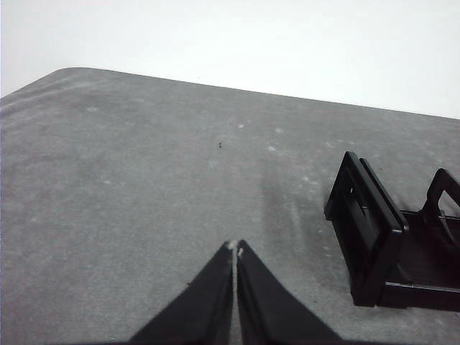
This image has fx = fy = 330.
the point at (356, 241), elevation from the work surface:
29 mm
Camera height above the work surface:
214 mm
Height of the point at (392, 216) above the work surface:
80 mm
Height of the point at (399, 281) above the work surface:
26 mm
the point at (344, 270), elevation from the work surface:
0 mm
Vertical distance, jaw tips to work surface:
126 mm
